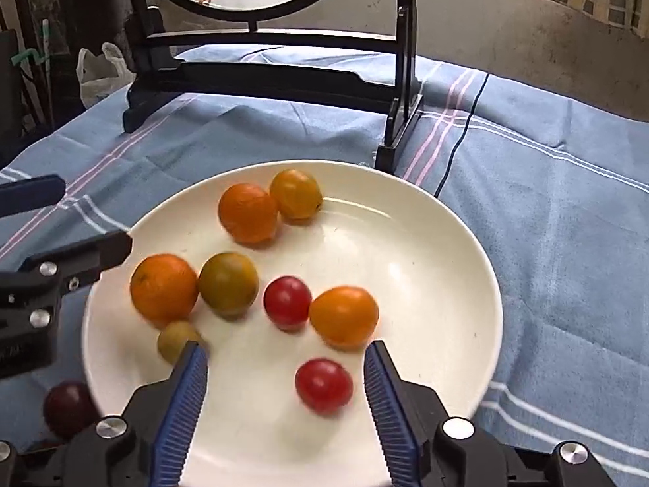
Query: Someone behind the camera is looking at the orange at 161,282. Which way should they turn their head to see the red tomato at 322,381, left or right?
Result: Right
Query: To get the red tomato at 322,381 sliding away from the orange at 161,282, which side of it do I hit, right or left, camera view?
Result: Left
